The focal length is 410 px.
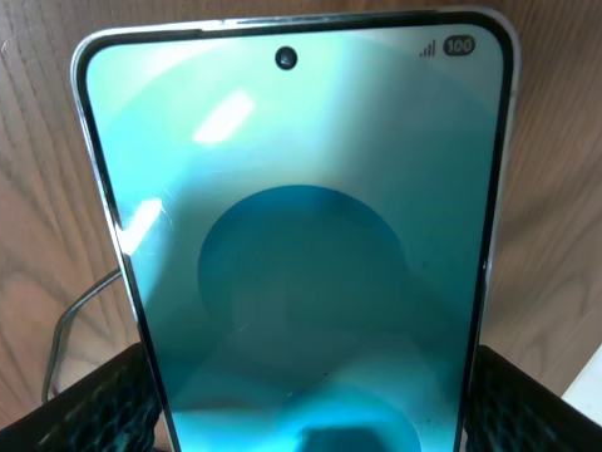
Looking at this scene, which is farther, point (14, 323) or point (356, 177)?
point (14, 323)

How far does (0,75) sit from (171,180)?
0.594 ft

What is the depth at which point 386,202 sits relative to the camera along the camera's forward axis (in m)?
0.073

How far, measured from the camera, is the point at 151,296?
8.3 centimetres

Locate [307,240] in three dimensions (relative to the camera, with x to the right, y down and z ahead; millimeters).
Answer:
(1, 3, 76)

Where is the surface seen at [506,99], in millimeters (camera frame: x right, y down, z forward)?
(34, -21, 66)

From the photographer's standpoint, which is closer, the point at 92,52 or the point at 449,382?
the point at 92,52

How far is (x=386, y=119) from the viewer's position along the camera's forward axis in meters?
0.068

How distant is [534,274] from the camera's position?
377mm

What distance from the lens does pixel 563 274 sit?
1.266ft

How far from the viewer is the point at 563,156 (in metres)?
0.293

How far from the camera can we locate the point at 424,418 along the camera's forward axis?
0.091 meters

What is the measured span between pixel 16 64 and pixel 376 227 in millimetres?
203

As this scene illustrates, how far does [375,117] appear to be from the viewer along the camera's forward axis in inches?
2.68

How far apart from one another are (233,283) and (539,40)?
24.6 centimetres

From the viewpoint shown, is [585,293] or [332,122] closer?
[332,122]

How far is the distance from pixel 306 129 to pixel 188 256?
3.3 cm

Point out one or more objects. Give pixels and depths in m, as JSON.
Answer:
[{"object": "screen", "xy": [302, 226], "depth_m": 0.075}]
